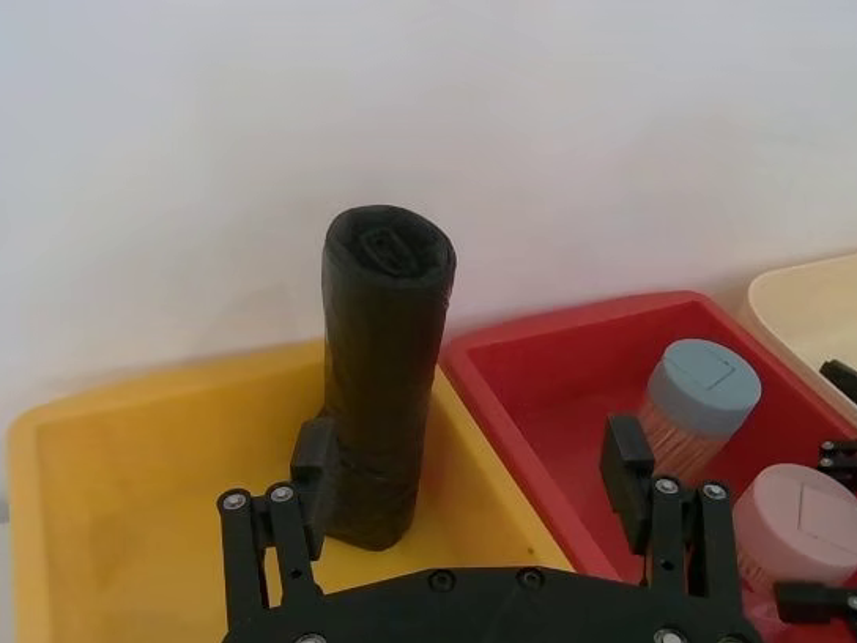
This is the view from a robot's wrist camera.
Give me the width of the bag near (383, 379), please.
That'd be about 1.6 inches.
distance camera the bag near (383, 379)
Close to 8.7 inches.
